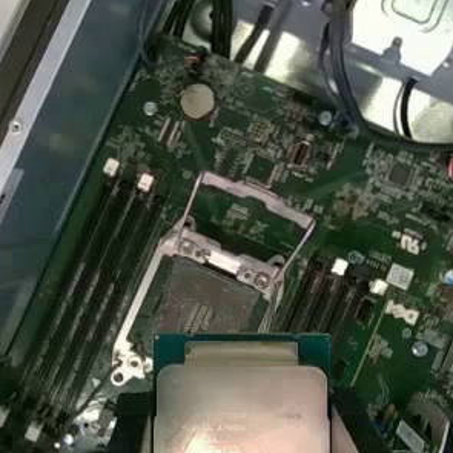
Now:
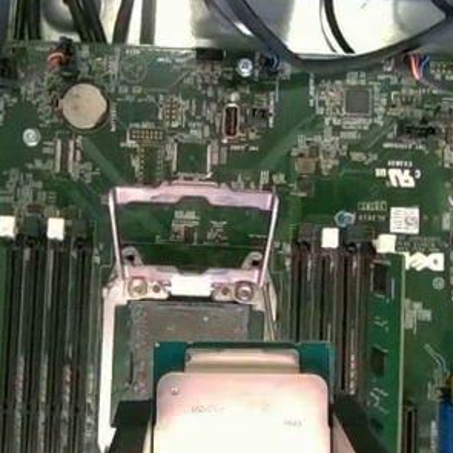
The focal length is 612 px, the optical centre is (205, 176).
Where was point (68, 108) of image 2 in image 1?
[185, 98]
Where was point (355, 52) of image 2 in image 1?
[412, 138]
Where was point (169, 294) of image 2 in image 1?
[206, 261]
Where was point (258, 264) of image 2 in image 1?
[279, 266]
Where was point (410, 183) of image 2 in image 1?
[415, 251]
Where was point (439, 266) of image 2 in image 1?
[412, 321]
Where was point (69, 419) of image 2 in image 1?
[99, 323]
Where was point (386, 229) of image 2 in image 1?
[383, 277]
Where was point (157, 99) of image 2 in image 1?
[252, 116]
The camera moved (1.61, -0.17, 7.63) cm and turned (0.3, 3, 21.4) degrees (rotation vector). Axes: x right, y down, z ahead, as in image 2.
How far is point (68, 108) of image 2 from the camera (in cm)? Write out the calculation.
Match in image 1: (185, 98)
Lens distortion: small
Without the rotation = (185, 98) rotated by (-0.3, -3, -21.4) degrees = (127, 120)
Shift in x = 127 - 68 = 59 px
Pixels from centre = 127 - 205 = -78 px
Depth = (focal length × move right - pixels from centre × move ahead) / shift = (612 × 1.61 - (-78) × 7.63) / 59 = (985.32 - (-595.14)) / 59 = 1580.46 / 59 = 26.8 cm
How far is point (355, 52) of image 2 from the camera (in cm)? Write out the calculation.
Match in image 1: (412, 138)
Lens distortion: small
Without the rotation = (412, 138) rotated by (-0.3, -3, -21.4) degrees = (351, 76)
Shift in y = 76 - 52 = 24 px
Pixels from centre = 76 - 176 = -100 px
Depth = (focal length × move down - pixels from centre × move ahead) / shift = (612 × (-0.17) - (-100) × 7.63) / 24 = (-104.04 - (-763)) / 24 = 658.96 / 24 = 27.5 cm
